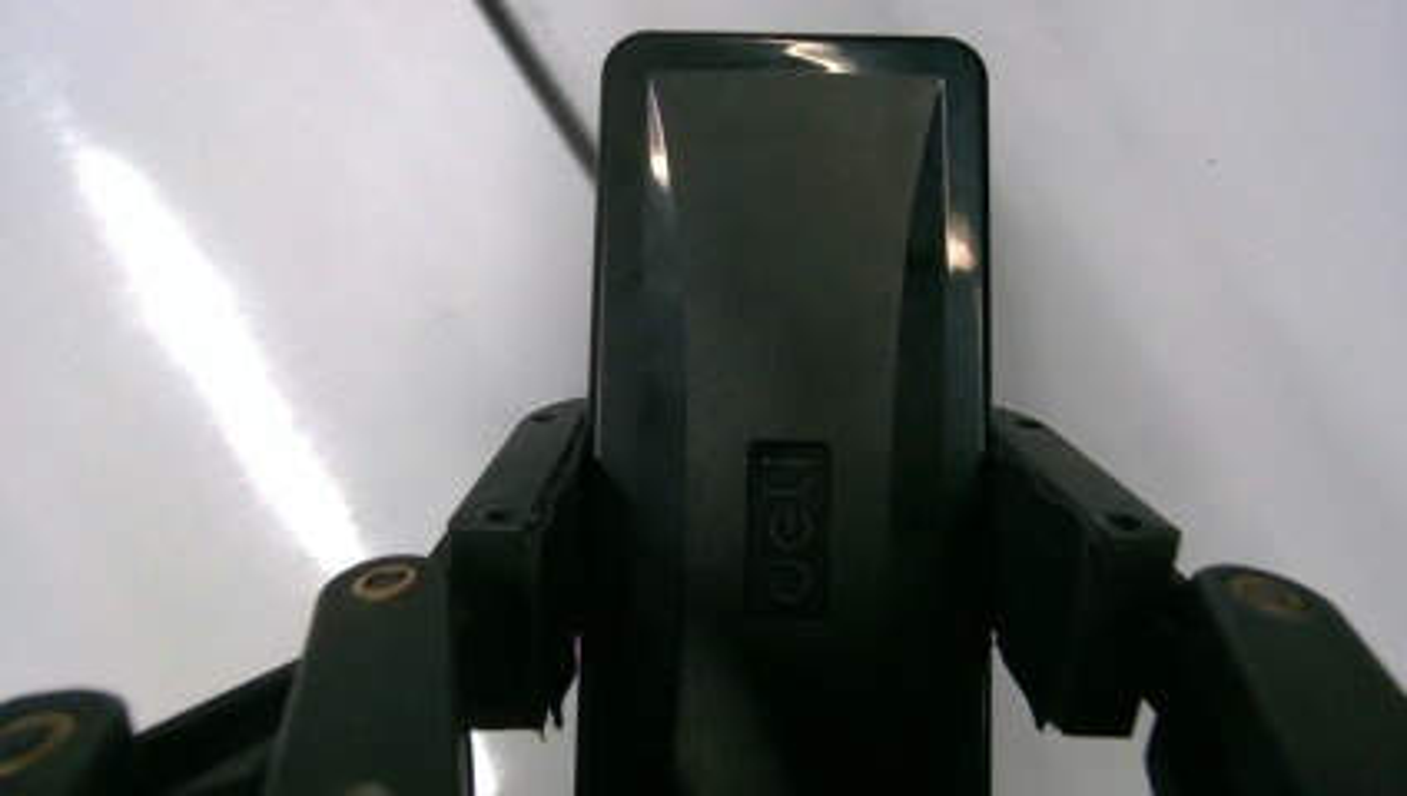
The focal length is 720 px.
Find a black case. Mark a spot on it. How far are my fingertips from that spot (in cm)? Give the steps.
Where the fingertips would meet: at (759, 439), depth ≈ 11.2 cm
Black case: at (788, 638), depth ≈ 7.3 cm
Forward = object depth − fingertip depth = 7.3 − 11.2 = -3.9 cm
Right of the fingertips ≈ 0.0 cm
Down from the fingertips ≈ 1.8 cm
Total distance = √(forward² + right² + down²) = √((-3.9)² + 0.0² + 1.8²) = 4.3 cm
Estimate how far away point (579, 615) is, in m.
0.076
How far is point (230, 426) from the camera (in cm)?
11.3
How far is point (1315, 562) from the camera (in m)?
0.130
